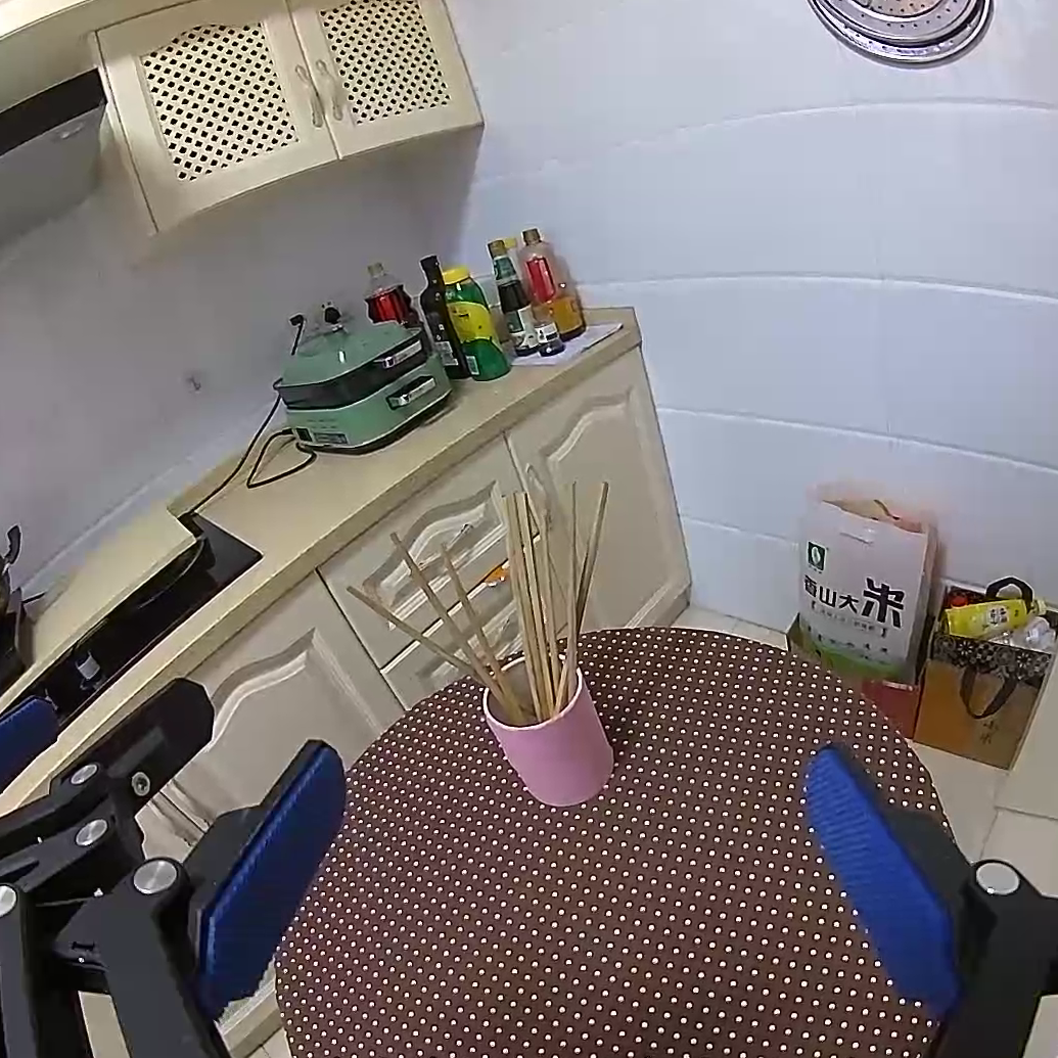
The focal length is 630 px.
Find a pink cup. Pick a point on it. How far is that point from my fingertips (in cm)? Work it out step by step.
Where the fingertips would meet: pixel (578, 751), depth ≈ 12.9 cm
Pink cup: pixel (561, 757), depth ≈ 44.5 cm
Ahead = object depth − fingertip depth = 44.5 − 12.9 = 31.6 cm
Right of the fingertips ≈ -1.0 cm
Down from the fingertips ≈ 9.4 cm
Total distance = √(ahead² + right² + down²) = √(31.6² + (-1.0)² + 9.4²) = 33.0 cm
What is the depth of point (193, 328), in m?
1.027
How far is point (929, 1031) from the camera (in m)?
0.259
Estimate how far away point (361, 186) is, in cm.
118.4
